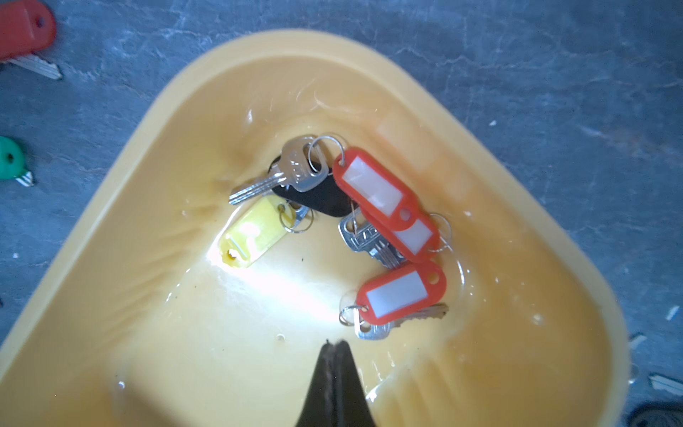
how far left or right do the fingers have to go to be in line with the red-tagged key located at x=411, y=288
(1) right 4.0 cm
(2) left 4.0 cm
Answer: (1) right 4.0 cm
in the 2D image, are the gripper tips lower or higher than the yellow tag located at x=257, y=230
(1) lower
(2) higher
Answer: (1) lower
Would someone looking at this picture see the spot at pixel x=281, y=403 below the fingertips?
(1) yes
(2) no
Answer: (1) yes
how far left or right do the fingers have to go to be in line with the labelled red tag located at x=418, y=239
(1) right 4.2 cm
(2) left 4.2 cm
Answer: (1) right 4.2 cm
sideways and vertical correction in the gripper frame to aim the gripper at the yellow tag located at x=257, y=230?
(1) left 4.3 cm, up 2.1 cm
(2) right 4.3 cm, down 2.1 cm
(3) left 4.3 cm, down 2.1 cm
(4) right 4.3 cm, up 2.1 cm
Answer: (1) left 4.3 cm, up 2.1 cm
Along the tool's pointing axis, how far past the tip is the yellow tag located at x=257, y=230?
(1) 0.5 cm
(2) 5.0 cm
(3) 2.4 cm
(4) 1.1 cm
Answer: (2) 5.0 cm
